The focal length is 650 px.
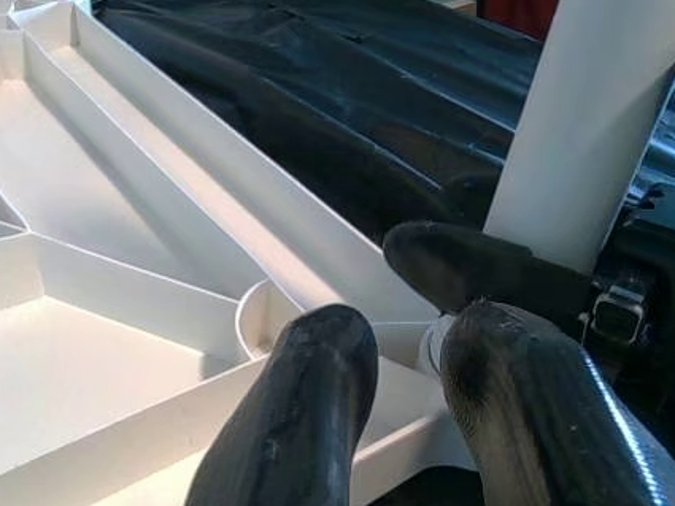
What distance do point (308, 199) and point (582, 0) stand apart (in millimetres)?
151

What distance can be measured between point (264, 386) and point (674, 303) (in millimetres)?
125

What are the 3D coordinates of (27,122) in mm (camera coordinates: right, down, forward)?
(-175, -73, 372)

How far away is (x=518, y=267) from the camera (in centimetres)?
18.0

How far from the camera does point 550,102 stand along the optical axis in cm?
17.4

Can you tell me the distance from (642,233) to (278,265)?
0.514 ft

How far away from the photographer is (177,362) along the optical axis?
0.22 metres

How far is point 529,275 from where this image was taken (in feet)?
0.58

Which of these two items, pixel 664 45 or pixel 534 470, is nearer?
pixel 534 470

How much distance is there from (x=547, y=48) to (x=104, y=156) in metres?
0.24

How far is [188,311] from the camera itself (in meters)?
0.22

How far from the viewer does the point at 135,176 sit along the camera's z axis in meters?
0.32

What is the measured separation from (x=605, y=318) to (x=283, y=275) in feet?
0.48

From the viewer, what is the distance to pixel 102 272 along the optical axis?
0.761 feet

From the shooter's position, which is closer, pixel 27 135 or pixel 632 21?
pixel 632 21

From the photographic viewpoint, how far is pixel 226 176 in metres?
0.33

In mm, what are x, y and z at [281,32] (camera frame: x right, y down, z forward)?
(-51, -201, 605)

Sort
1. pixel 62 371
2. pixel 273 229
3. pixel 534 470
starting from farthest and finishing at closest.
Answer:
1. pixel 273 229
2. pixel 62 371
3. pixel 534 470

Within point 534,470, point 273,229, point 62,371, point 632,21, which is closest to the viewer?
point 534,470

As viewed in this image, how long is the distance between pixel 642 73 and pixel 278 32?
0.49m

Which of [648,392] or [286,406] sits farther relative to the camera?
[648,392]

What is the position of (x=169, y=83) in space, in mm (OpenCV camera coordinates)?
(-95, -96, 374)

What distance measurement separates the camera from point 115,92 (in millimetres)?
413
